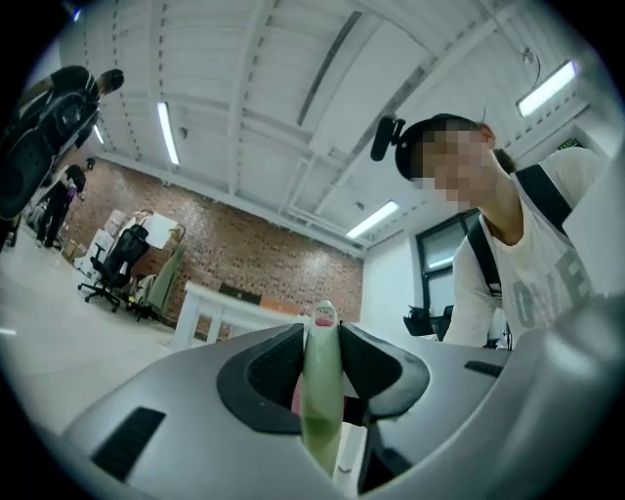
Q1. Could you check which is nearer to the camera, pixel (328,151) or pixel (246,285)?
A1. pixel (328,151)

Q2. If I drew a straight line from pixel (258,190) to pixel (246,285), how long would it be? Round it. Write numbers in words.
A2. one hundred ninety-two centimetres

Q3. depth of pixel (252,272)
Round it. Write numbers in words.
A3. two hundred forty-six centimetres

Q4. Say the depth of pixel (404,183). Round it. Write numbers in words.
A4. two hundred nine centimetres

